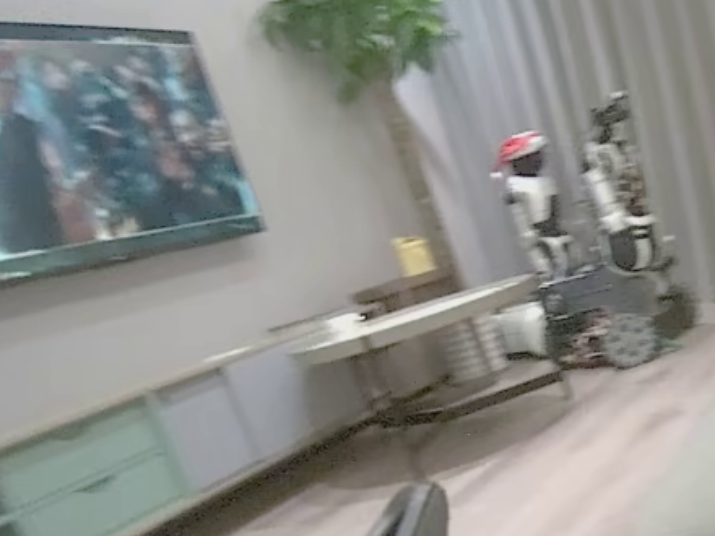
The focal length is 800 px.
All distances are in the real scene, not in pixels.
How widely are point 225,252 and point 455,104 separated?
174.0cm

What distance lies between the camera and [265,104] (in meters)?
3.578

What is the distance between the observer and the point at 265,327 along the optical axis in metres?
3.235

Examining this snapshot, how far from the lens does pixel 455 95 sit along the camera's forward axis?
4.413 metres

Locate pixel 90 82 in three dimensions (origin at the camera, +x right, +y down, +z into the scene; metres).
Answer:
(-0.793, -0.550, 2.988)

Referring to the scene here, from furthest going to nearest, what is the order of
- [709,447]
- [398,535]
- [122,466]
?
[122,466] > [709,447] > [398,535]

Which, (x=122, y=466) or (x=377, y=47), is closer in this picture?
(x=122, y=466)

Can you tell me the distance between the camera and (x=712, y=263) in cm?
363.5

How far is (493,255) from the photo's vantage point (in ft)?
14.532

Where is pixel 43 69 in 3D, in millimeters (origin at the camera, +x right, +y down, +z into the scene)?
(-893, -560, 2886)

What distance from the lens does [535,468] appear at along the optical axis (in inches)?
81.16

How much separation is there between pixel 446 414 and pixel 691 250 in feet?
5.631

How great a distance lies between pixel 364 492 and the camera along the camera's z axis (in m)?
2.438

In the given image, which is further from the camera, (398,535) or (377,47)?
(377,47)

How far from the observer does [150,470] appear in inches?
93.92

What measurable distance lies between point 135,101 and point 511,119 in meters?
1.870

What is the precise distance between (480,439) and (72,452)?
1.131 metres

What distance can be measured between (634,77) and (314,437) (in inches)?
88.99

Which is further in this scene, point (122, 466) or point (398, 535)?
point (122, 466)

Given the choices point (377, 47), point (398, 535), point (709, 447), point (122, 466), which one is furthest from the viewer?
point (377, 47)

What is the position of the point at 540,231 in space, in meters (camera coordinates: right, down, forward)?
(0.839, -0.187, 3.817)

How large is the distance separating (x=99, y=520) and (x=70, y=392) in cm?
52.9

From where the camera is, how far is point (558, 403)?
8.845 ft
